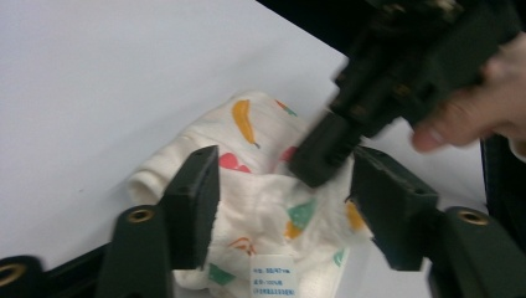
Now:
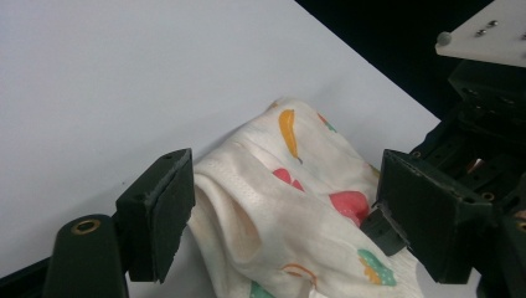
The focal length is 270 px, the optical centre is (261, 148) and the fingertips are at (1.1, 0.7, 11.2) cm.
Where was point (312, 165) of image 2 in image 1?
[270, 148]
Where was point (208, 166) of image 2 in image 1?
[152, 161]
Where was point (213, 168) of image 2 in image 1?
[156, 162]
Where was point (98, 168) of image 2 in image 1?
[54, 179]
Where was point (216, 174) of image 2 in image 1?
[157, 167]
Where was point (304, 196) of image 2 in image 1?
[251, 177]
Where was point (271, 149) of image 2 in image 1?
[222, 138]
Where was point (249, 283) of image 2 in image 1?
[208, 266]
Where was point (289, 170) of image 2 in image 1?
[237, 154]
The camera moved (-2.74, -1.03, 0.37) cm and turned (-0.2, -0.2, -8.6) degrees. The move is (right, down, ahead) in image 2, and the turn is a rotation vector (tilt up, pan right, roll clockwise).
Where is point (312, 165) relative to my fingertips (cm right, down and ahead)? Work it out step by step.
Same point in image 1: (270, 148)
Lens distortion: small
Without the rotation = (270, 148) rotated by (0.2, 0.2, 8.6) degrees = (271, 148)
Disparity in x = 271 − 312 = -41 px
Pixels from centre = 271 − 261 = 10 px
Depth = (focal length × move right − pixels from centre × move ahead) ÷ disparity = (270 × (-2.74) − 10 × 0.37) ÷ (-41) = (-739.8 − 3.7) ÷ (-41) = -743.5 ÷ (-41) = 18.1 cm
Right of the camera = (x − centre x) × depth ÷ focal length = (312 − 261) × 18.1 ÷ 270 = 3.4 cm
Down from the camera = (y − centre y) × depth ÷ focal length = (165 − 148) × 18.1 ÷ 270 = 1.1 cm
Offset = (right, down, depth) − fingertips = (3.4, 1.1, 18.1) − (1.1, 0.7, 11.2) = (2.3, 0.4, 6.9) cm
Between the fingers? no
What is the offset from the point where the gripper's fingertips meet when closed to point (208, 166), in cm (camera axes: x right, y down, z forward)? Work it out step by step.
Same point in image 1: (152, 161)
Lens distortion: small
Without the rotation = (152, 161) rotated by (0.2, 0.2, 8.6) degrees = (152, 144)
Disparity in x = 152 − 208 = -56 px
Pixels from centre = 152 − 261 = -109 px
Depth = (focal length × move right − pixels from centre × move ahead) ÷ disparity = (270 × (-2.74) − (-109) × 0.37) ÷ (-56) = (-739.8 − (-40.33)) ÷ (-56) = -699.47 ÷ (-56) = 12.5 cm
Right of the camera = (x − centre x) × depth ÷ focal length = (208 − 261) × 12.5 ÷ 270 = -2.5 cm
Down from the camera = (y − centre y) × depth ÷ focal length = (166 − 148) × 12.5 ÷ 270 = 0.8 cm
Offset = (right, down, depth) − fingertips = (-2.5, 0.8, 12.5) − (1.1, 0.7, 11.2) = (-3.6, 0.1, 1.3) cm
Between the fingers? maybe
